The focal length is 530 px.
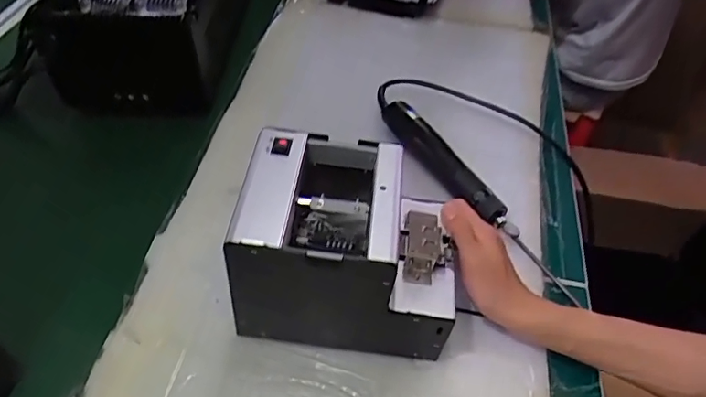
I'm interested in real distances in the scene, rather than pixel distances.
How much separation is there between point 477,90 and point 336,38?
330mm

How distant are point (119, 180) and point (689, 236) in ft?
3.67

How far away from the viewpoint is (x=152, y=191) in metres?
0.80

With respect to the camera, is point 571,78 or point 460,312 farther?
point 571,78

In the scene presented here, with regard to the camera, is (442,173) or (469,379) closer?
(469,379)

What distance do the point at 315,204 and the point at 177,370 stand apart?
7.56 inches

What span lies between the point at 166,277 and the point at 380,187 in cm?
23.7

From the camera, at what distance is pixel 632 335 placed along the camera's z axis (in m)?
0.44

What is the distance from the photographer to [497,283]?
460 mm

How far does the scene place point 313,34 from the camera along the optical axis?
35.25 inches

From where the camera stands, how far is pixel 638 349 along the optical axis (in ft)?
1.42

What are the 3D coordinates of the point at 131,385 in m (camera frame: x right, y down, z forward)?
(-0.186, 0.157, 0.443)

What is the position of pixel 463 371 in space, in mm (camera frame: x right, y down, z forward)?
(98, 154, 468)

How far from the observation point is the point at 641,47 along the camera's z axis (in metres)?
1.03

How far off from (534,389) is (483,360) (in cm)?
4.8

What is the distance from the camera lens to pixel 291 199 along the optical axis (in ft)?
1.37

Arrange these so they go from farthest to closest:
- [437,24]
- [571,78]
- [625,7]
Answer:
[571,78] → [625,7] → [437,24]

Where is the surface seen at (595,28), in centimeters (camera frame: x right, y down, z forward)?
(45.9, -32.1, 99.6)

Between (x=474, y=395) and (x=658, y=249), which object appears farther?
(x=658, y=249)

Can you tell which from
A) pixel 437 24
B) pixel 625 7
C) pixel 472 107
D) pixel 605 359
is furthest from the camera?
pixel 625 7

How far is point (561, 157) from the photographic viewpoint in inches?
25.60

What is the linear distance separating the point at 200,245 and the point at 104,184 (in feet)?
1.14

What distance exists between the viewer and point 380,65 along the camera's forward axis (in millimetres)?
967
